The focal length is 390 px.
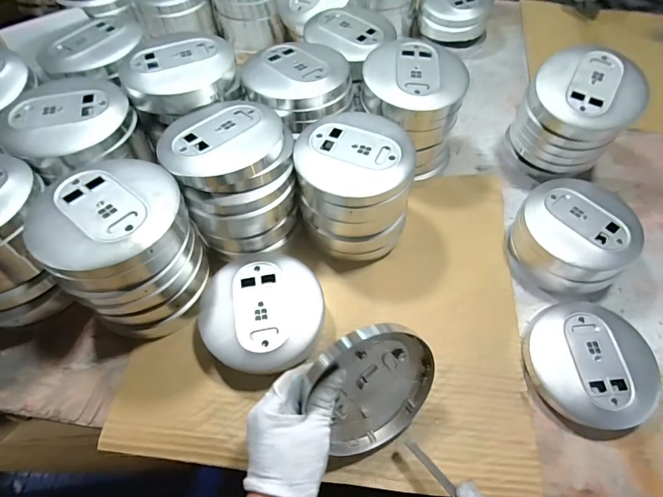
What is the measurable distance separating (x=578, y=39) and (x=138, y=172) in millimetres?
902

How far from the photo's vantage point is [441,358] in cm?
44.7

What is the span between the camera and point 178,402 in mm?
430

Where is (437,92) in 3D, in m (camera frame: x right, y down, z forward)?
(0.132, -0.193, 0.479)

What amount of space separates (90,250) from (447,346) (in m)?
0.380

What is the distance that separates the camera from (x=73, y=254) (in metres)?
0.344

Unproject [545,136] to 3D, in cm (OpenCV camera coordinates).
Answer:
(30.4, -15.9, 54.3)

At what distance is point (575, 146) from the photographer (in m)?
0.529

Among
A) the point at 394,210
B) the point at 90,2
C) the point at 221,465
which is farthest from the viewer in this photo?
the point at 90,2

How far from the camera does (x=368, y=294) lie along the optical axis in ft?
1.607

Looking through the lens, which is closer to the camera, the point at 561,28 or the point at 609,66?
the point at 609,66

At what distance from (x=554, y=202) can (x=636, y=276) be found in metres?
0.159

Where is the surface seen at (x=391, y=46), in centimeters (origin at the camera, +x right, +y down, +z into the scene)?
(8.0, -26.6, 51.2)

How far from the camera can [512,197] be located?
1.872 feet

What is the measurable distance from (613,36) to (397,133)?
2.402 ft

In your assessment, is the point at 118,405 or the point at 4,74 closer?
the point at 118,405

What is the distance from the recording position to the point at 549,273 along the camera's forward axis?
47.6cm

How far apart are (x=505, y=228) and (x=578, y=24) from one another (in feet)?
1.940

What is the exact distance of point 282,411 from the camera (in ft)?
1.050

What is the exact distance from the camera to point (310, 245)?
0.525 m

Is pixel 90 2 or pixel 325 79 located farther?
pixel 90 2

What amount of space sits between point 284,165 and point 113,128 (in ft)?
0.661

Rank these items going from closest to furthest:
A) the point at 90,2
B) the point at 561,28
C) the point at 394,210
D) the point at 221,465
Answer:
1. the point at 221,465
2. the point at 394,210
3. the point at 90,2
4. the point at 561,28
